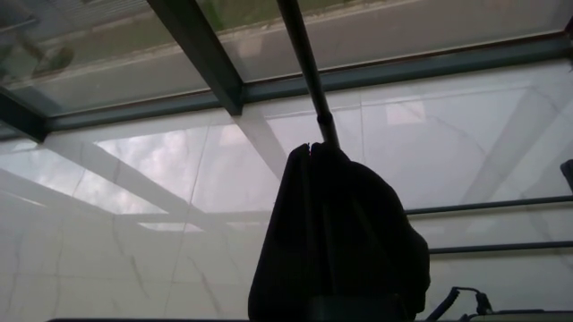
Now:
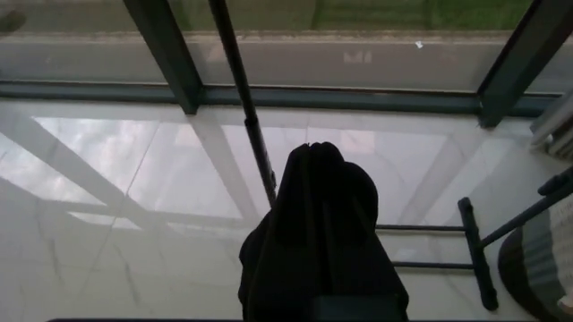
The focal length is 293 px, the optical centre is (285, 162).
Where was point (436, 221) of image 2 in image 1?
[532, 191]
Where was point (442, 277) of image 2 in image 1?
[553, 257]
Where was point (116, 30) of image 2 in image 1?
[153, 45]
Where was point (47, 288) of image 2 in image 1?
[136, 302]
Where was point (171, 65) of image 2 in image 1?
[210, 69]
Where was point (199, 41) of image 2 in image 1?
[232, 39]
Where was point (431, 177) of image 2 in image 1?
[518, 141]
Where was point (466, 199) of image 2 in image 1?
[571, 161]
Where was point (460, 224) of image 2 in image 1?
[568, 192]
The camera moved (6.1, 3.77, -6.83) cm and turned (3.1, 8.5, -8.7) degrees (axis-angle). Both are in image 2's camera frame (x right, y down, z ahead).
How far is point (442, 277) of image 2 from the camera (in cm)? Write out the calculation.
Same point in image 1: (553, 257)
Lens distortion: small
Corrected for the turn = (553, 257) rotated by (-3.1, -8.5, 8.7) degrees = (471, 297)
Disparity in x = 471 - 442 = 29 px
Pixels from centre = 471 - 285 = 186 px
Depth = (focal length * move right - pixels from centre * move ahead) / disparity = (293 * 6.1 - 186 * (-6.83)) / 29 = (1787.3 - (-1270.38)) / 29 = 3057.68 / 29 = 105.4 cm
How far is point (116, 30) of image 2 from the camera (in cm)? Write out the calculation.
Same point in image 1: (153, 45)
Lens distortion: small
Corrected for the turn = (153, 45) rotated by (-3.1, -8.5, 8.7) degrees = (120, 32)
Disparity in x = 120 - 116 = 4 px, too small to triangulate
Depth by eye ≈ 135.0 cm
